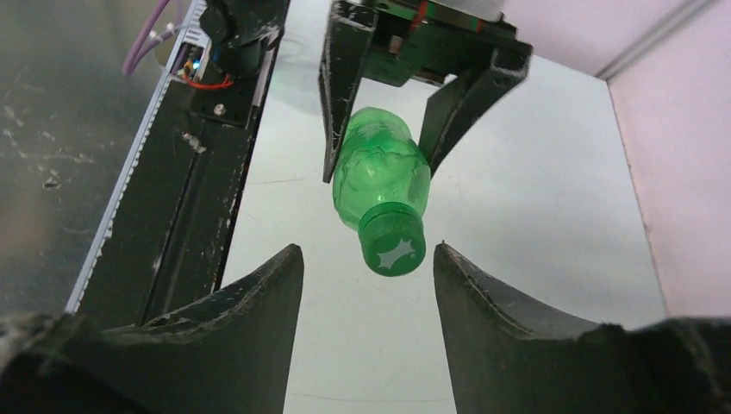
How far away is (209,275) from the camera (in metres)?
0.412

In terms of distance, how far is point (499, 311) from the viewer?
0.081 metres

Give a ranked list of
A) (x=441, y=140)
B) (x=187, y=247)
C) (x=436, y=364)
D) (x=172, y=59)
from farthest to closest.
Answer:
(x=172, y=59)
(x=436, y=364)
(x=187, y=247)
(x=441, y=140)

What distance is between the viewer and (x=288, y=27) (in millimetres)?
591

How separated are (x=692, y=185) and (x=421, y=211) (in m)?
0.697

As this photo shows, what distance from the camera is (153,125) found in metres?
0.454

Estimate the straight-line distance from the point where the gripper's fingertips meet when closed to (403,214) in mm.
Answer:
35

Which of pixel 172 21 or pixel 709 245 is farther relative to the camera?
pixel 709 245

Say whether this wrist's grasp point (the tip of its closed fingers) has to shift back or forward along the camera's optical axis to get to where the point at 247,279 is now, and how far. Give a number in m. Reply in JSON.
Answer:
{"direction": "back", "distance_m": 0.042}

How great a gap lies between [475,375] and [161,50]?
575mm

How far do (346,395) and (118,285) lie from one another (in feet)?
0.877

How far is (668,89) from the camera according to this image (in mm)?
717

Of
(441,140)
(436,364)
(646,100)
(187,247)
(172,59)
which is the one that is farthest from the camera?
(646,100)

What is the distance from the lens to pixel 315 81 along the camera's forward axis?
1.858ft

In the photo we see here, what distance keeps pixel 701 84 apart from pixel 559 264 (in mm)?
439

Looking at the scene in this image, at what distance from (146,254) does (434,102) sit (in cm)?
34.0

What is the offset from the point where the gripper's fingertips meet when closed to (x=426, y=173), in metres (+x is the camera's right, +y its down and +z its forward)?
(0.034, -0.038, 0.067)

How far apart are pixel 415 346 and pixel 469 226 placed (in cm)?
19.6

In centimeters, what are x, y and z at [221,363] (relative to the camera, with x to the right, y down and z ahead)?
(-2.8, 3.0, 7.0)

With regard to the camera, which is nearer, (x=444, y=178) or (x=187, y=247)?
(x=187, y=247)

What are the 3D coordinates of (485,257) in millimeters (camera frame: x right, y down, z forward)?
(172, 73, 544)

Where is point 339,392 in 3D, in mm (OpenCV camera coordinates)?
(-33, 205, 411)

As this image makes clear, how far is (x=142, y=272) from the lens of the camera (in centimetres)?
38.9

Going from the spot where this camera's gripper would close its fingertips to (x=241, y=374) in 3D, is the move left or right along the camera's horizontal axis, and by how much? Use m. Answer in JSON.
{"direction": "left", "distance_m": 0.027}

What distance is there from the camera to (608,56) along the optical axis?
0.825m

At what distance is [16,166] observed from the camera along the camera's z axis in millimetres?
389

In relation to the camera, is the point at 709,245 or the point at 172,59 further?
the point at 709,245
